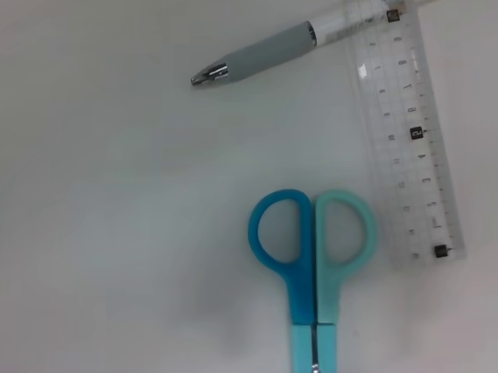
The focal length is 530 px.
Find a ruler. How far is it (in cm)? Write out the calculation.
Pixel: (417, 210)
Endpoints: (363, 116), (435, 102)
Apparent size = √((435 - 363)² + (116 - 102)²) = 73 px
True size ≈ 3.0 cm
Distance from the camera = focal length · true size / apparent size = 530 · 3.0 / 73 = 21.8 cm
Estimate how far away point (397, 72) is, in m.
0.226
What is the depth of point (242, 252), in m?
0.223
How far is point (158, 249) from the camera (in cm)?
22.5
